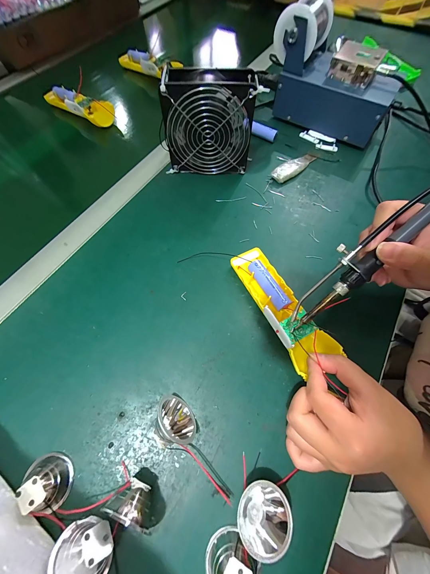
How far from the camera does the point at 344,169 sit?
1.241 feet

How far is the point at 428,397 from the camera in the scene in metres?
0.225

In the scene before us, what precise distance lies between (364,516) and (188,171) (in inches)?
20.69

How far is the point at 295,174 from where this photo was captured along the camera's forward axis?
368mm

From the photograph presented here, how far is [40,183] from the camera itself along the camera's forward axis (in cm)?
68.1

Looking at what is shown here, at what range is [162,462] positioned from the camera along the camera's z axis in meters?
0.216

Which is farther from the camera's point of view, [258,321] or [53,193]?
[53,193]

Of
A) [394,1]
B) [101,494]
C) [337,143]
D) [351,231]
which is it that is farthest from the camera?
[394,1]

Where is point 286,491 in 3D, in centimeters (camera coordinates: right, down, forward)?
(6.4, 18.4, 20.4)

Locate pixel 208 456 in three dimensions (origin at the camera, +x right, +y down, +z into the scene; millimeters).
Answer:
(-7, 163, 218)

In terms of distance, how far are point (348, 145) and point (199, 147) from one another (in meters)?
0.269

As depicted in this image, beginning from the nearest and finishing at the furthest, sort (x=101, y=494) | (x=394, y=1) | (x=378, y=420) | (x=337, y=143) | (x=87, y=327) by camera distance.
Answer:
(x=378, y=420) → (x=101, y=494) → (x=87, y=327) → (x=337, y=143) → (x=394, y=1)

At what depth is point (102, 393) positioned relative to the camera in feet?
0.788

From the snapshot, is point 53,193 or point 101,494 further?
point 53,193

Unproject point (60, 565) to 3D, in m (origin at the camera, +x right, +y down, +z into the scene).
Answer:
(-0.114, 0.205, 0.168)

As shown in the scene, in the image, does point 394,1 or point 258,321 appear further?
point 394,1

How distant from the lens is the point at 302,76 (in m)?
0.364

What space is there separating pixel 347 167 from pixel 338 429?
39.3cm

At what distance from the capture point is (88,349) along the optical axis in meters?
0.258

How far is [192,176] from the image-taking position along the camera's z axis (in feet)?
1.230

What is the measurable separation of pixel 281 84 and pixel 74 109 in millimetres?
375

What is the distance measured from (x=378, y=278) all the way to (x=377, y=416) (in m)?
0.124

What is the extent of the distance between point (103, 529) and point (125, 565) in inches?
1.75
